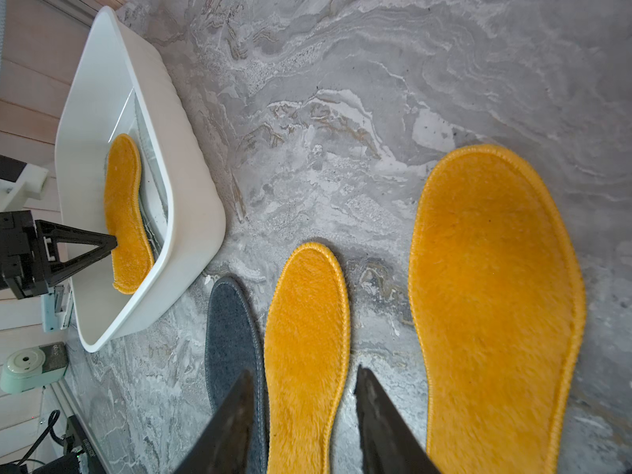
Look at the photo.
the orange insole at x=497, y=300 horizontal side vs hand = Right.
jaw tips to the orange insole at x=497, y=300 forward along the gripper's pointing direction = 5.3 centimeters.
